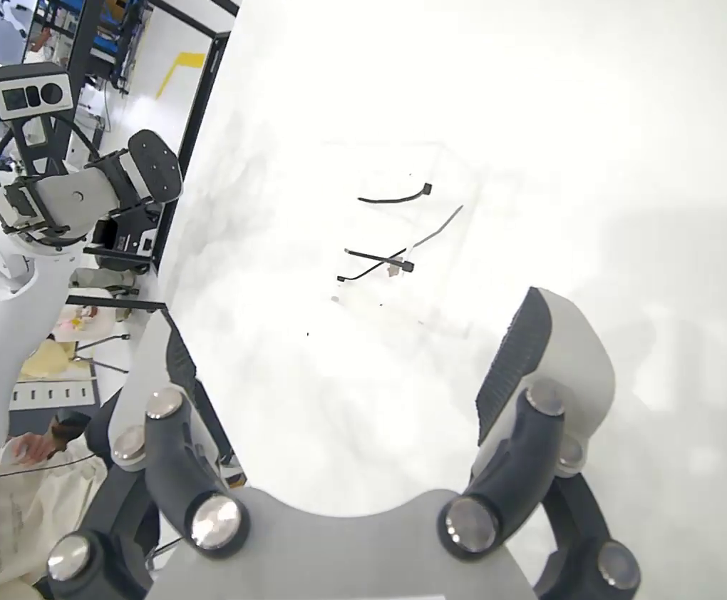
Q: Give a pixel on the paler thin strip, and its distance along the optical axis in cm. Return JSON.
A: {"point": [440, 229], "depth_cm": 20.0}
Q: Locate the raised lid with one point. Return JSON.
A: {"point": null}
